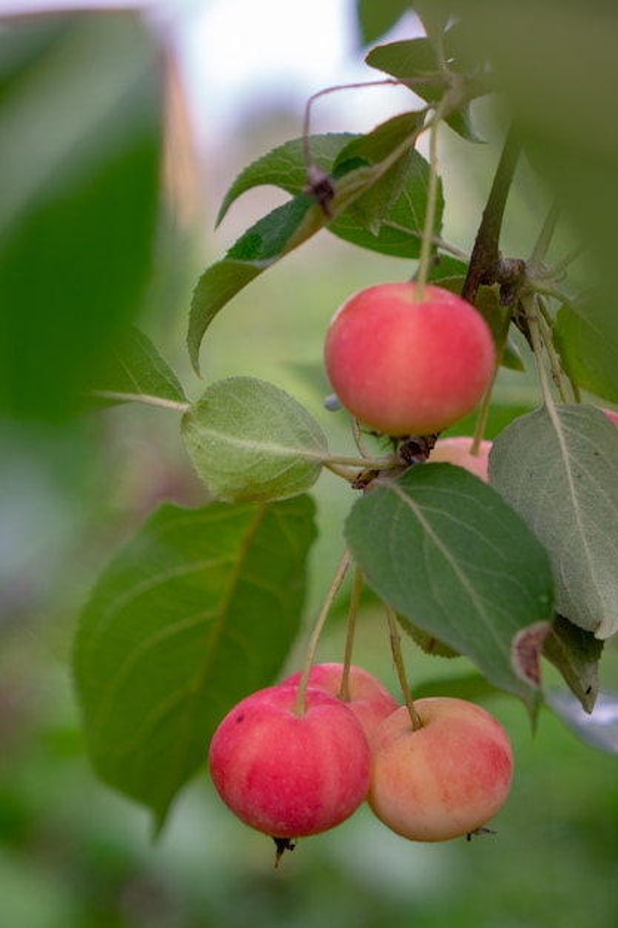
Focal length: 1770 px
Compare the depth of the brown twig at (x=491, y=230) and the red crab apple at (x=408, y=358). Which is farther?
The brown twig is deeper.
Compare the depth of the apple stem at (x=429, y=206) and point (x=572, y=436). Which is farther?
Point (x=572, y=436) is deeper.
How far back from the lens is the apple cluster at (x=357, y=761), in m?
The camera is 0.346 m from the apple cluster at (x=357, y=761).
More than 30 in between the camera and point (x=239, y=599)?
No.
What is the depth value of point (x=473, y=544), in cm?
Around 32.0 cm.
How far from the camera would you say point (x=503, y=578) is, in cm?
I'd estimate 31.4 cm.
